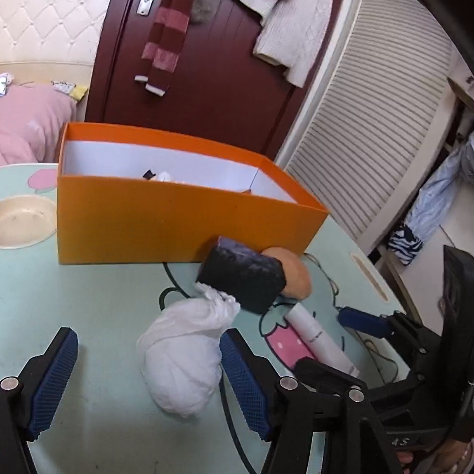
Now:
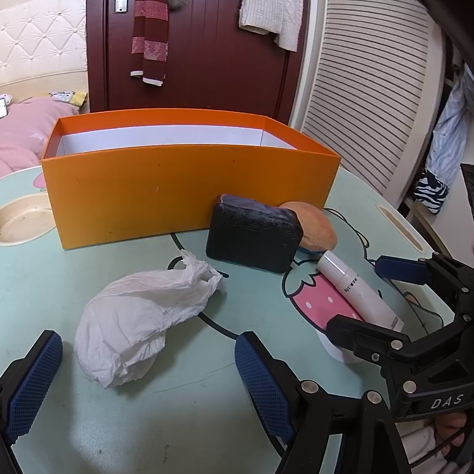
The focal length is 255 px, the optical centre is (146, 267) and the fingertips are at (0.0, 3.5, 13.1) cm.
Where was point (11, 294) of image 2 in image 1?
[4, 303]
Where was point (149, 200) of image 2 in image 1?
[153, 232]
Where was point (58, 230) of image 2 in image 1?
[58, 244]
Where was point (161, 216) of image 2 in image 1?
[158, 246]
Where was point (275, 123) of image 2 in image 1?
[274, 166]
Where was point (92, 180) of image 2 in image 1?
[103, 203]
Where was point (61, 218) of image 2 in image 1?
[63, 232]
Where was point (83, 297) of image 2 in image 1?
[79, 316]
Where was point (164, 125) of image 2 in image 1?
[169, 150]
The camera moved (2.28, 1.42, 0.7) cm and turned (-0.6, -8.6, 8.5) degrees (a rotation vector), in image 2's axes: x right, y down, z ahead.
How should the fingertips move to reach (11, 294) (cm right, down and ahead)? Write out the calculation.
Same point in image 1: (4, 303)
Lens distortion: noticeable, but triangulation still works here
With the camera's turn undone = (4, 303) rotated by (0.6, 8.6, -8.5) degrees = (57, 315)
Disparity in x = 57 - 11 = 46 px
Pixels from centre = 57 - 146 = -89 px
Depth = (focal length · move right - pixels from centre · move ahead) / disparity = (255 · 2.28 - (-89) · 0.7) / 46 = (581.4 - (-62.3)) / 46 = 643.7 / 46 = 14.0 cm
Right of the camera ≈ -8.2 cm
Down from the camera ≈ 1.6 cm
From the fingertips = (right, down, depth) - fingertips = (-8.2, 1.6, 14.0) - (0.0, 3.5, 13.1) = (-8.2, -1.9, 0.9) cm
Between the fingers? no
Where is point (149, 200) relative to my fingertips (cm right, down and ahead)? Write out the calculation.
Same point in image 1: (153, 232)
Lens distortion: small
With the camera's turn undone = (153, 232) rotated by (0.6, 8.6, -8.5) degrees = (186, 225)
Disparity in x = 186 - 149 = 37 px
Pixels from centre = 186 - 146 = 40 px
Depth = (focal length · move right - pixels from centre · move ahead) / disparity = (255 · 2.28 - 40 · 0.7) / 37 = (581.4 - 28) / 37 = 553.4 / 37 = 15.0 cm
Right of the camera = (x - centre x) · depth / focal length = (149 - 146) · 15.0 / 255 = 0.2 cm
Down from the camera = (y - centre y) · depth / focal length = (200 - 267) · 15.0 / 255 = -3.9 cm
From the fingertips = (right, down, depth) - fingertips = (0.2, -3.9, 15.0) - (0.0, 3.5, 13.1) = (0.2, -7.4, 1.9) cm
Between the fingers? no
